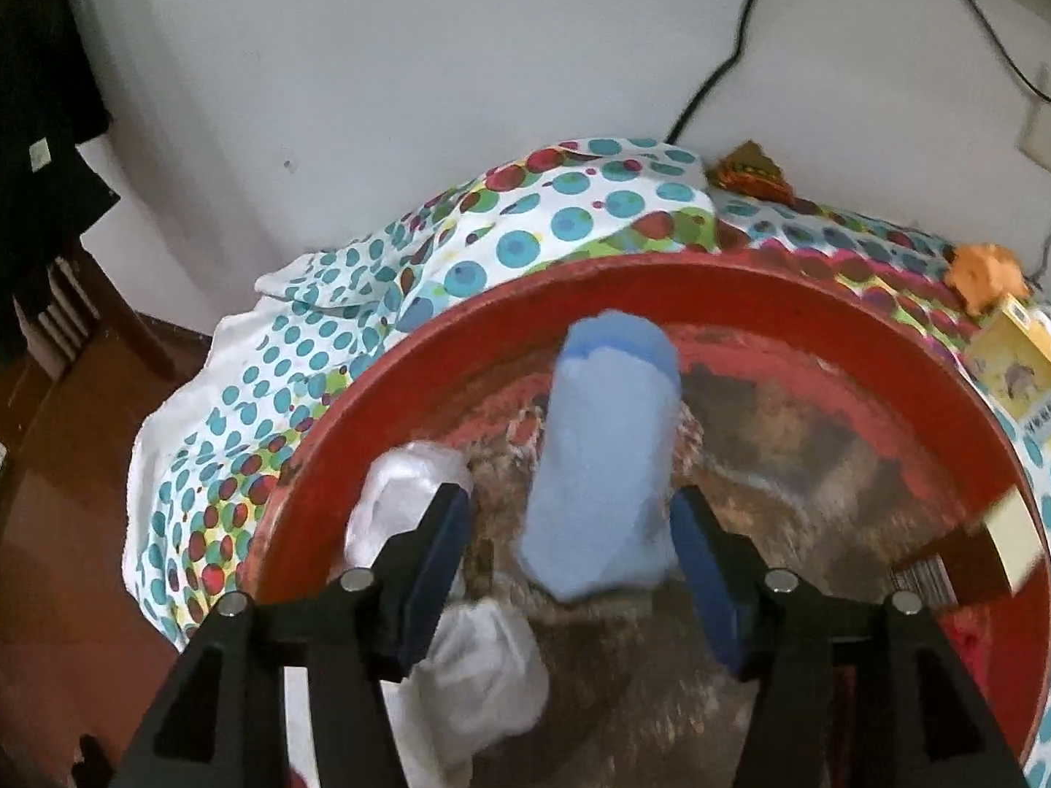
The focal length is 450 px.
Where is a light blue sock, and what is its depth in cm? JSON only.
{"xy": [594, 525], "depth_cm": 12.4}
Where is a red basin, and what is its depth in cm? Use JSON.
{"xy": [740, 292], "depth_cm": 20.6}
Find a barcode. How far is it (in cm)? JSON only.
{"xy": [926, 578], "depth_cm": 11.8}
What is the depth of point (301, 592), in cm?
13.4
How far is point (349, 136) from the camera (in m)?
0.387
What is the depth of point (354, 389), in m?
0.164
